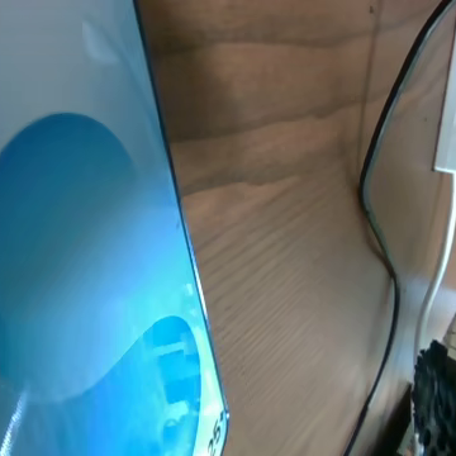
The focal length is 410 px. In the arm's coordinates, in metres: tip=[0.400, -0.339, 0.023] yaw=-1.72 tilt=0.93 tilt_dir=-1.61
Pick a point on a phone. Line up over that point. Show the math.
Phone: pixel (25, 347)
Where the gripper would land: (152, 325)
Offset right in the image ≈ -0.033 m
Offset up in the image ≈ 0.013 m (measured parallel to the ground, though from here the point appears below the landing spot)
Image right, in the arm's axes = (cos(yaw), sin(yaw)) = (cos(-1.72), sin(-1.72)) = (-0.149, -0.989)
Image up, in the arm's axes = (-sin(yaw), cos(yaw)) = (0.989, -0.149)
Move = offset right × image right + offset up × image up = -0.033 × (-0.149, -0.989) + 0.013 × (0.989, -0.149) = (0.018, 0.031) m
Goal = tip + move = (0.400, -0.339) + (0.018, 0.031) = (0.418, -0.308) m
Length of the move = √(0.018² + 0.031²) = 0.036 m
Already lined up (within 0.02 m)? 0.036 ≥ 0.02, so no
